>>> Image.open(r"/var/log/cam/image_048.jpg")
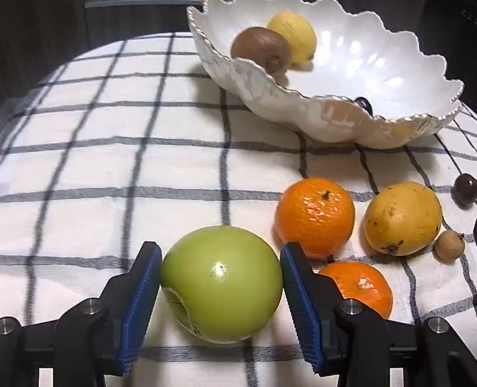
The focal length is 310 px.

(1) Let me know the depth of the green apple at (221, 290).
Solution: 9.7 centimeters
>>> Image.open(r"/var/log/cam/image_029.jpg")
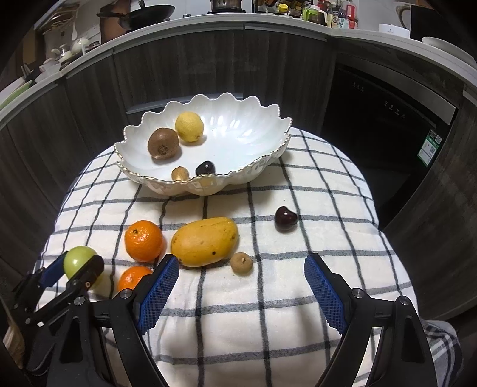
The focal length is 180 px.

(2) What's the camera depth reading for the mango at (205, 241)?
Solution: 17.3 centimeters
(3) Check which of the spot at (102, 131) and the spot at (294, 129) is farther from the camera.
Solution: The spot at (102, 131)
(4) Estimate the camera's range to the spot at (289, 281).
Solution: 17.8 centimeters
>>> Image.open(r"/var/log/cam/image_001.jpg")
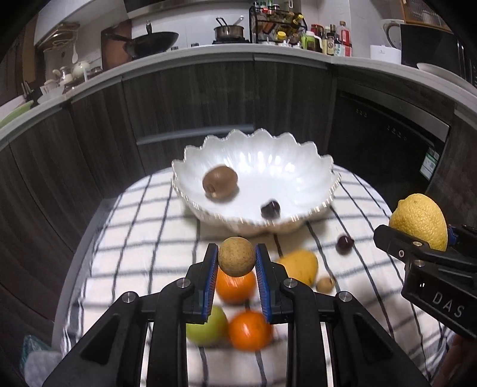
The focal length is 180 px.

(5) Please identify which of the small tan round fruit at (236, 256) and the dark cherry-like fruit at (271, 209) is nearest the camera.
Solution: The small tan round fruit
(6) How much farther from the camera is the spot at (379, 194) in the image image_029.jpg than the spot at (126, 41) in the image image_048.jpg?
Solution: 12.5 centimeters
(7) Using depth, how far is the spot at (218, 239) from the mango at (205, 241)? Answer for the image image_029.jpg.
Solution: 1.3 centimeters
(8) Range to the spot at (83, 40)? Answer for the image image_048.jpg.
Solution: 74.9 centimeters
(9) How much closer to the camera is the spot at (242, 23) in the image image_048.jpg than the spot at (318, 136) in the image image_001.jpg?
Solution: 53.6 centimeters
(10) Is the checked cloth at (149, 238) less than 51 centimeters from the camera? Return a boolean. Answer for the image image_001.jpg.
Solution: True
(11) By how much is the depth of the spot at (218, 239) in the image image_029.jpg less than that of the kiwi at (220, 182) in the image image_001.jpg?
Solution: 11.9 centimeters
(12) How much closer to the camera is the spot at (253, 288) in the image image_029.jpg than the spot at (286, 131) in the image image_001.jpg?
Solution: 66.8 centimeters
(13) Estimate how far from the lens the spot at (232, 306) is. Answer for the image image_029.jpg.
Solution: 16.1 centimeters
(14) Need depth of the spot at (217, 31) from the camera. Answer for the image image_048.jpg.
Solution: 29.2 centimeters
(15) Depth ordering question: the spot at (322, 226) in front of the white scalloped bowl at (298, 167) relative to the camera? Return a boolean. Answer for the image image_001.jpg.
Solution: True
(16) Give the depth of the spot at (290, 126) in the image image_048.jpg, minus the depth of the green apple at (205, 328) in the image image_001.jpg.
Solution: 10.9 centimeters
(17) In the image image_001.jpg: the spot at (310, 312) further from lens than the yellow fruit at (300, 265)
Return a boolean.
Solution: False
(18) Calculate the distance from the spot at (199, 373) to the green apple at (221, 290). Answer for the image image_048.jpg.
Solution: 6.4 centimeters
